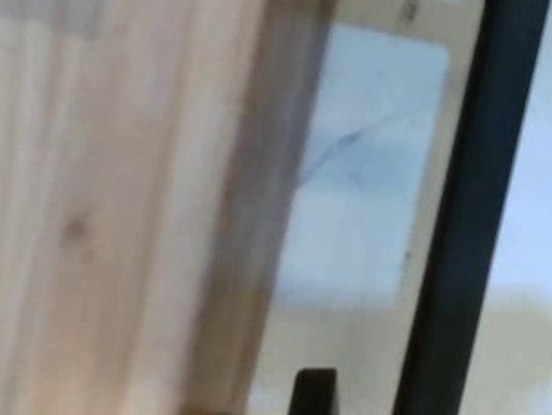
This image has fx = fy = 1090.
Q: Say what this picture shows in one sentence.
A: A blurry close-up shows a light wooden surface with visible grain on the left, a pale bluish-white patch beside it, and a dark diagonal bar on the right.
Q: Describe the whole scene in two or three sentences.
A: The left side is filled by pale wood with grain and a dark knot-like spot, ending in a darker brown edge. To its right is a beige area with a pale bluish-white patch that has a dark streak across it, and a black bar runs diagonally down the right side. A small black shape pokes up from the bottom edge, and the whole image is soft and out of focus.
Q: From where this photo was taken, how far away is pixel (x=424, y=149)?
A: about 31.9 cm
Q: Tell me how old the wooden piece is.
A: Can't tell from the photo.
